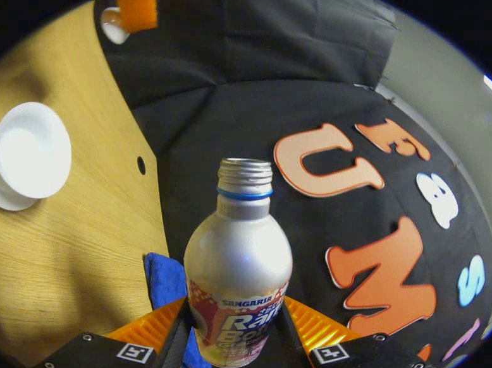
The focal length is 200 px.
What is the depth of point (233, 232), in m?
0.091
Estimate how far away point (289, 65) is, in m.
0.614
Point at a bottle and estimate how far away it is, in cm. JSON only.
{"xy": [236, 264], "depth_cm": 8.6}
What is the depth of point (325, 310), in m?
0.336
